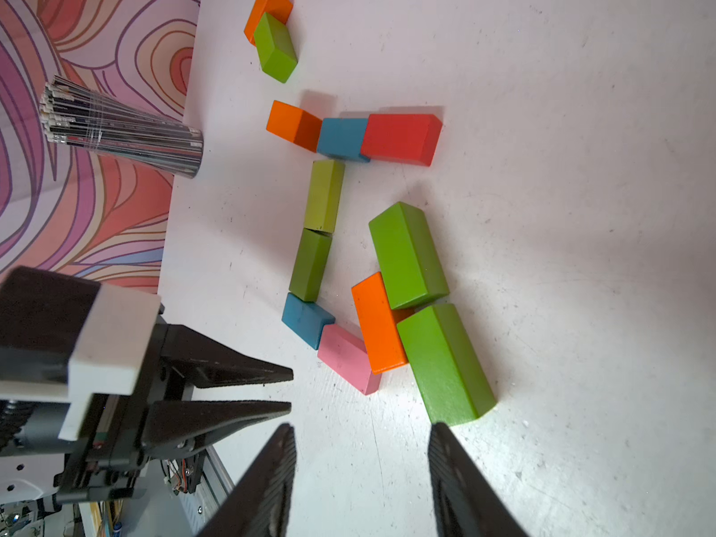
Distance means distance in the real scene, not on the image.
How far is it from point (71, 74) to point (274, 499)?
0.771 meters

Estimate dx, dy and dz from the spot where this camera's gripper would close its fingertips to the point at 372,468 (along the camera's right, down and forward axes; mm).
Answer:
(9, 95, 140)

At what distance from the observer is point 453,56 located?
8.19 inches

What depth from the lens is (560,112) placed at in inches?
6.34

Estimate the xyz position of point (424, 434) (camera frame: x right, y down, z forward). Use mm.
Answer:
(46, 107, 207)

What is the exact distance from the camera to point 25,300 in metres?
0.106

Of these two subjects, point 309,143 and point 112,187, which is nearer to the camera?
point 309,143

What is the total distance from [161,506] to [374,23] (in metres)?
0.744

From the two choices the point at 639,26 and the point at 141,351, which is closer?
the point at 141,351

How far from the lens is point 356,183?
267 mm

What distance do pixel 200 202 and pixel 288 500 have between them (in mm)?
530

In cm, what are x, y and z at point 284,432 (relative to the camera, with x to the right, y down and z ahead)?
(-2.1, 4.5, 8.8)

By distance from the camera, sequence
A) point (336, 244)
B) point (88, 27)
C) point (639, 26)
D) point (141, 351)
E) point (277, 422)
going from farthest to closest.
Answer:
1. point (88, 27)
2. point (277, 422)
3. point (336, 244)
4. point (639, 26)
5. point (141, 351)

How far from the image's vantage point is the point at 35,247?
566 millimetres

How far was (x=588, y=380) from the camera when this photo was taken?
0.146 m

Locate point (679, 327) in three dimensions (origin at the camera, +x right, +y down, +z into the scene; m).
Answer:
(0.138, 0.024, 0.126)

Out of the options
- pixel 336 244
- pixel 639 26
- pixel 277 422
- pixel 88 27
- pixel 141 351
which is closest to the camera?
pixel 141 351

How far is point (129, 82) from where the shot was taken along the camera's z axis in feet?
1.945

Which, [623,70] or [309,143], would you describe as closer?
[623,70]

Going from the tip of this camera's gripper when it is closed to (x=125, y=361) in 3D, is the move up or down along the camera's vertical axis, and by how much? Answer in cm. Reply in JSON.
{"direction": "up", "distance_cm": 1.8}

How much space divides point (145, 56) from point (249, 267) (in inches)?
20.31

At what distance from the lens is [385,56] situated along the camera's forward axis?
0.826 feet

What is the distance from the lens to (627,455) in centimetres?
13.5

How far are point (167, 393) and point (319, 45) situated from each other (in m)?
0.326

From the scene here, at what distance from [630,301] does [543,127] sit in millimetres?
96

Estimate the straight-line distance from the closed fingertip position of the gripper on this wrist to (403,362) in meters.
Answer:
0.096

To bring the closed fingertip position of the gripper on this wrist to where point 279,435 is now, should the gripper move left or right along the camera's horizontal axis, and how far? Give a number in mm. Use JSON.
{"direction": "left", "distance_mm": 25}
